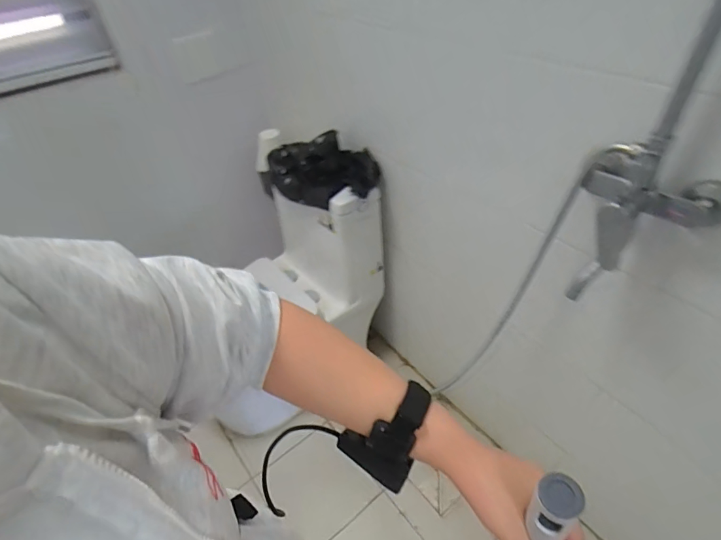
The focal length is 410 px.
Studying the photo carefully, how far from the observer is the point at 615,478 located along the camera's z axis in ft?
3.486

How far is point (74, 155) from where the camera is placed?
147.7 centimetres

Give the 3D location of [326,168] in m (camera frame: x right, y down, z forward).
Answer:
(-0.092, -0.278, 1.124)

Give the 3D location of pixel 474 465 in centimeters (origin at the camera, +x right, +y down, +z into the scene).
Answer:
(8.9, 15.2, 31.9)

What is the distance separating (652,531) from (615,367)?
0.446 meters

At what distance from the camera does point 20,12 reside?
3.421ft

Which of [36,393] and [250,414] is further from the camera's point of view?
[250,414]

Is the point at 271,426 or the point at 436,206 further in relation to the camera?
the point at 271,426

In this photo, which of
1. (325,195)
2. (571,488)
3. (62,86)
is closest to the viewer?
(571,488)

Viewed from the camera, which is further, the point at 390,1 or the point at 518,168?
the point at 518,168

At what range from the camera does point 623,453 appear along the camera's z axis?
103.4cm

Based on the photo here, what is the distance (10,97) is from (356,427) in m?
1.515

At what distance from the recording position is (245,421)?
1.398m

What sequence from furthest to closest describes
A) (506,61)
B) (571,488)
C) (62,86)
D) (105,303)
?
(62,86) → (506,61) → (571,488) → (105,303)

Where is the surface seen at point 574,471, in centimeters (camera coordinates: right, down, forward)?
(56.8, 53.6, 109.1)

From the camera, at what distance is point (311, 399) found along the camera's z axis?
338 millimetres

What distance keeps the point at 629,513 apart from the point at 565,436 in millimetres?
250

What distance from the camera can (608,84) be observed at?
790 mm

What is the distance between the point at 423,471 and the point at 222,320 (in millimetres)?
1181

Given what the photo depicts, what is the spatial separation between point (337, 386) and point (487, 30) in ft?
2.422

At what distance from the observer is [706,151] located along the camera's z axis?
1.701ft

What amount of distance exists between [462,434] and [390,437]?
5.8 cm

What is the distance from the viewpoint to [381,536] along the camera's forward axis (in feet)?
3.868
